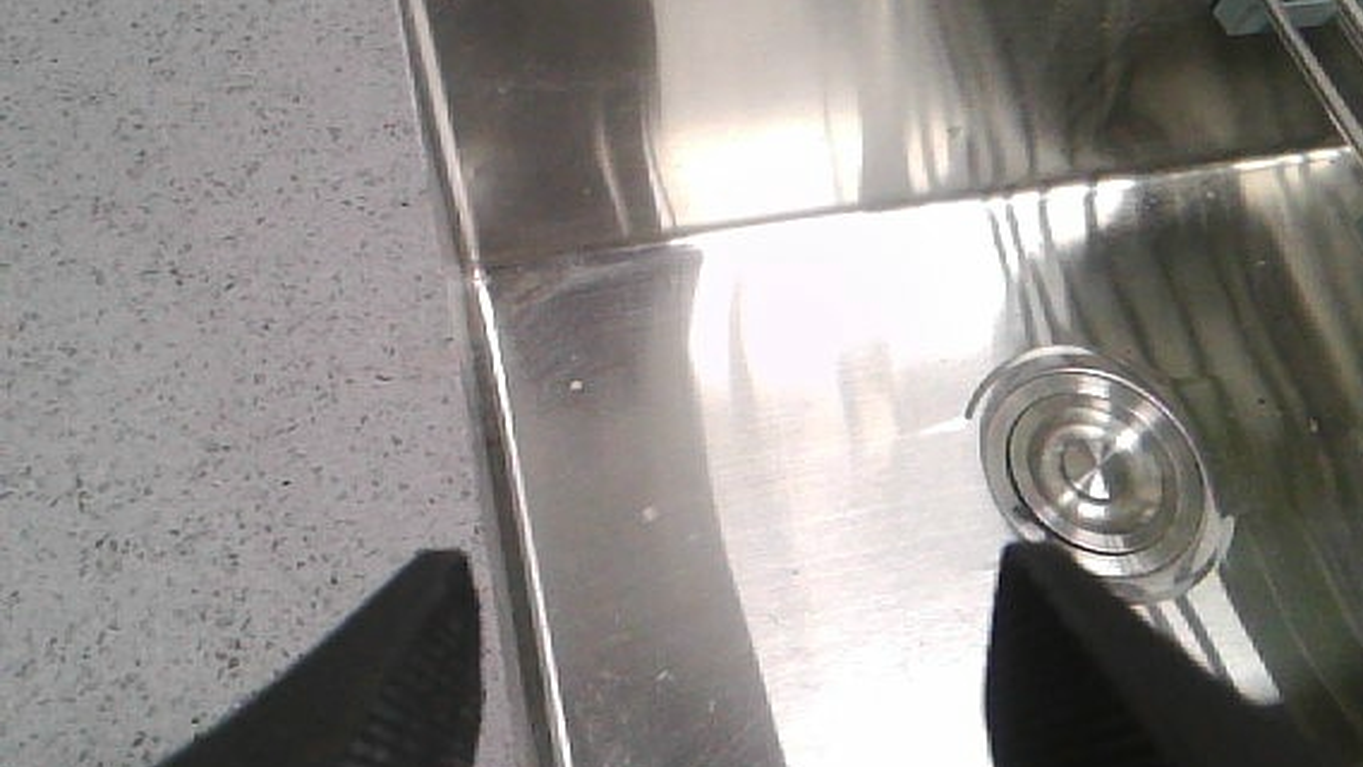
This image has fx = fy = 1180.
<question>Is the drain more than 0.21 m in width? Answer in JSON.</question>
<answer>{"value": false}</answer>
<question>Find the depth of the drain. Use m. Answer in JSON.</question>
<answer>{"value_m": 0.587}</answer>
